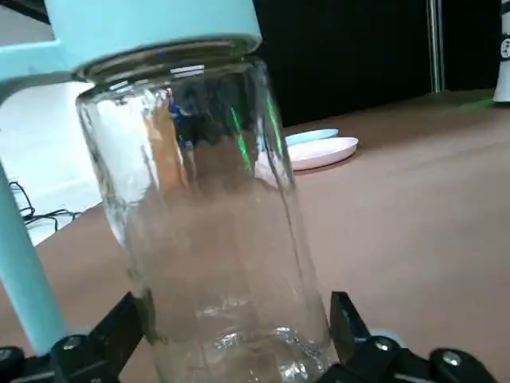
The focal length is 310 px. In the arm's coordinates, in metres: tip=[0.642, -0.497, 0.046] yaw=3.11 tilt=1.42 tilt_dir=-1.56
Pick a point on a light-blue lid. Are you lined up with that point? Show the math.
Light-blue lid: pixel (152, 27)
Spot straight below the gripper: (261, 365)
Error right in the picture: about 0.005 m, after correcting for the viewing angle (in raw pixels, the point is left of the landing spot)
Error up in the picture: about -0.034 m, after correcting for the viewing angle (in raw pixels, the point is above the landing spot)
Picture right, in the arm's axes = (cos(yaw), sin(yaw)) = (cos(3.11), sin(3.11)) = (-1.000, 0.032)
Picture up, in the arm's axes = (-sin(yaw), cos(yaw)) = (-0.032, -1.000)
Move = error right * picture right + error up * picture up = 0.005 * (-1.000, 0.032) + (-0.034) * (-0.032, -1.000) = (-0.004, 0.034) m
Goal = tip + move = (0.642, -0.497) + (-0.004, 0.034) = (0.638, -0.463) m
Length of the move = sqrt((-0.004)^2 + 0.034^2) = 0.034 m
Lined up (within 0.02 m)? 0.034 >= 0.02, so no
